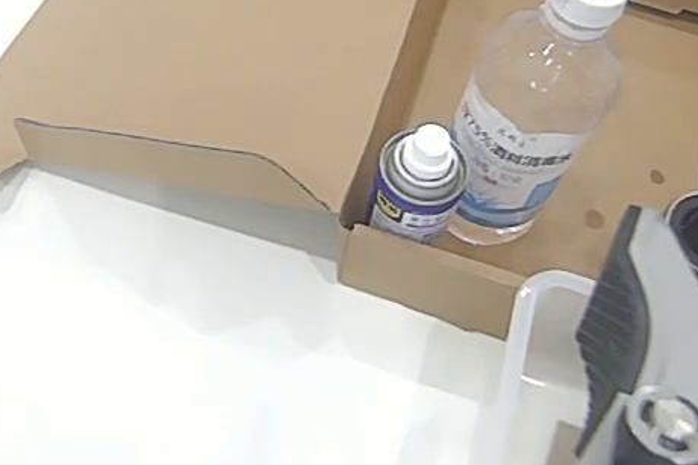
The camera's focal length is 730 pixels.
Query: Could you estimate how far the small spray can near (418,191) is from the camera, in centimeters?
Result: Looks like 34.3 cm.
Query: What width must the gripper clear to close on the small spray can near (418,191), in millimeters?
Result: 41 mm
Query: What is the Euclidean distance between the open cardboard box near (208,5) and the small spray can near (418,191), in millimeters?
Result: That's roughly 224 mm.
